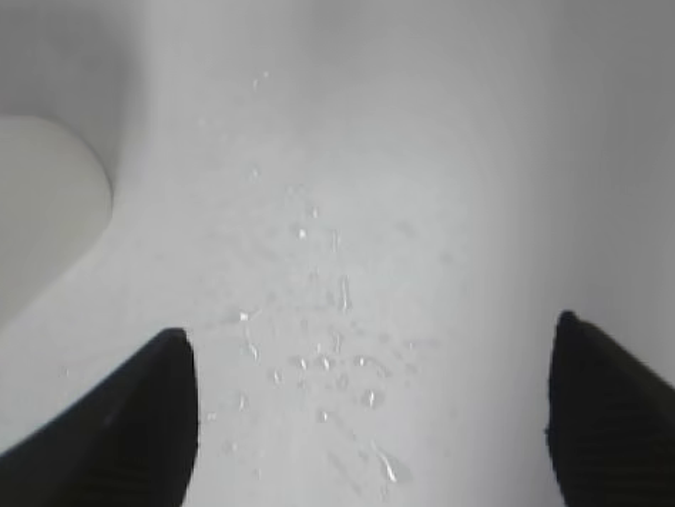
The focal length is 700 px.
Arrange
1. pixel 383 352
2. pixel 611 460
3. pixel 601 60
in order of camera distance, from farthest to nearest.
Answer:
1. pixel 383 352
2. pixel 601 60
3. pixel 611 460

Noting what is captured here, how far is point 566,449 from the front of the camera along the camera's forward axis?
11.2cm

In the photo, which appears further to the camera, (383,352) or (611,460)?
(383,352)

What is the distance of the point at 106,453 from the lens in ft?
0.280

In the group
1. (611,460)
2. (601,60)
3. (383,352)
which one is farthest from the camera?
(383,352)

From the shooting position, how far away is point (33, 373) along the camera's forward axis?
0.856 ft

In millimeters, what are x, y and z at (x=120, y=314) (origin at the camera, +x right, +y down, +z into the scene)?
(-75, 21, 249)

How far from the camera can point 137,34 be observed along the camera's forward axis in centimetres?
21.9

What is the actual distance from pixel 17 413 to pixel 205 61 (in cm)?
14.8

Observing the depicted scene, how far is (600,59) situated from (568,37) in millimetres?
12

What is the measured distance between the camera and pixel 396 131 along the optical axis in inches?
8.60

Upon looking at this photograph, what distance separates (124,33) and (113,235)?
6.6 centimetres

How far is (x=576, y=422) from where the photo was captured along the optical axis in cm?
10.7

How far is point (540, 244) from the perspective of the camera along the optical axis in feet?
0.734

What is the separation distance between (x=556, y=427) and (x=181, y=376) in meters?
0.062

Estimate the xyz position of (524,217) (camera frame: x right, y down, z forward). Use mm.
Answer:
(60, -12, 222)

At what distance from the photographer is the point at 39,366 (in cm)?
26.0

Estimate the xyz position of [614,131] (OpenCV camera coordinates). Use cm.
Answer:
(8.5, -3.7, 21.0)

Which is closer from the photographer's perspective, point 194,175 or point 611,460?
point 611,460

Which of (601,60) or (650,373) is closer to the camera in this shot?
(650,373)

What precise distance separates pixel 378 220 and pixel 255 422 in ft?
0.288

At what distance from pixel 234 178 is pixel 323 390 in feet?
0.265

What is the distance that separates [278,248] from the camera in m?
0.235
